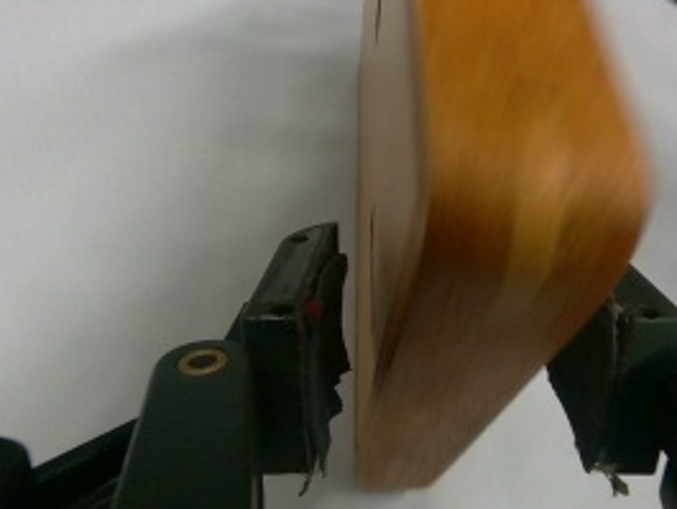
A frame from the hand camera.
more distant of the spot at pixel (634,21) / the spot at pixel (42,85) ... spot at pixel (634,21)
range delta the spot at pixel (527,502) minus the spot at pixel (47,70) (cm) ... -5
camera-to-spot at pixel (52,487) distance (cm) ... 7
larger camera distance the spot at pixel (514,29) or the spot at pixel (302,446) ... spot at pixel (302,446)
